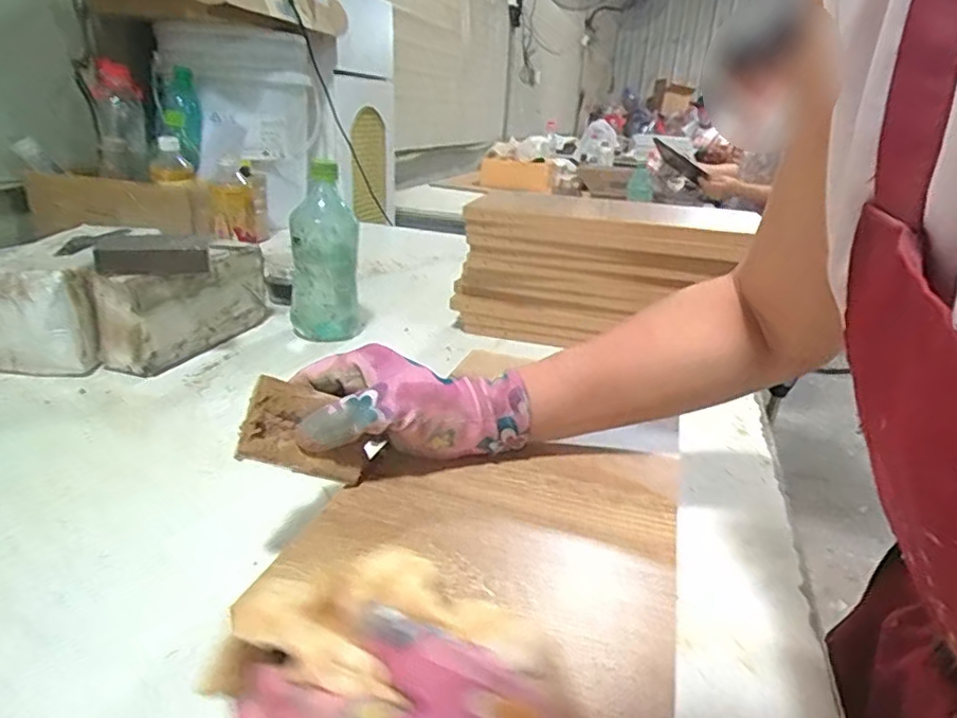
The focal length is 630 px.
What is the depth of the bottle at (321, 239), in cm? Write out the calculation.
Edge pixels: (323, 158), (325, 342)
Real size ≈ 22.0 cm
Apparent size = √((325 − 323)² + (342 − 158)²) = 184 px
Distance from the camera = focal length × real size / apparent size = 630 × 22.0 / 184 = 75.3 cm
